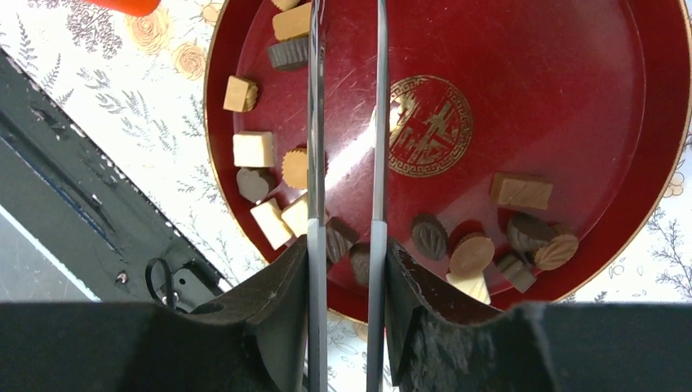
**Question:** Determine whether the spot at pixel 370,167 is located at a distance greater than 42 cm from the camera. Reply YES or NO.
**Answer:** NO

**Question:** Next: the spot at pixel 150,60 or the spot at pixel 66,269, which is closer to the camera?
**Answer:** spot at pixel 150,60

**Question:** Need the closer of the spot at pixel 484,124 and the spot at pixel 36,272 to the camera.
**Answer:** spot at pixel 484,124

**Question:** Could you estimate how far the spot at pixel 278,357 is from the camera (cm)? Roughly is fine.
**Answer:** 7

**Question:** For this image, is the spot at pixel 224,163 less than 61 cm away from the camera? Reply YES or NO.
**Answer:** YES

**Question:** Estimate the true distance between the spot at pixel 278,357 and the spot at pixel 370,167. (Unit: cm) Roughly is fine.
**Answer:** 20

